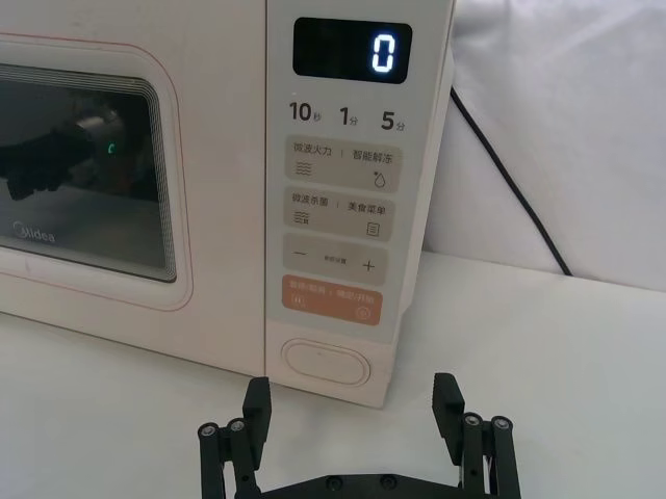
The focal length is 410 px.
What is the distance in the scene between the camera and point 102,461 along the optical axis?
22.7 cm

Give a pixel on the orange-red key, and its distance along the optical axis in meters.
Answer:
(331, 299), 0.231 meters

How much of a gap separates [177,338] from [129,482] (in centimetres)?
9.0

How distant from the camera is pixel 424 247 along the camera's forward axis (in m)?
0.523

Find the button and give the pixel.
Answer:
(328, 362)

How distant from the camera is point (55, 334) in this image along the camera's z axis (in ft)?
1.046

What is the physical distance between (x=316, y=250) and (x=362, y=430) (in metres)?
0.125

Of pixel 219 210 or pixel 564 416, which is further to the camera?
pixel 564 416

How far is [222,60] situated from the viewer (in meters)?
0.193

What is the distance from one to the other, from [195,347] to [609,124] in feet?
1.398

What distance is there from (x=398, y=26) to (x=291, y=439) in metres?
0.230

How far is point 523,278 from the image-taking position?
0.466m

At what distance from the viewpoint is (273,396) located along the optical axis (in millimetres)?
280

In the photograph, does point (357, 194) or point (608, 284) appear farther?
point (608, 284)

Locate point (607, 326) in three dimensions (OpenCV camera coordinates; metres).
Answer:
(0.260, 0.071, 0.383)

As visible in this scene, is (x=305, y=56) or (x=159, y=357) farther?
(x=159, y=357)

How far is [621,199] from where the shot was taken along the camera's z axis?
0.420 meters

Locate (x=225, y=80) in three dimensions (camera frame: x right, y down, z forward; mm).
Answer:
(-51, -83, 197)

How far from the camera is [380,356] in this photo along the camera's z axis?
0.786 ft
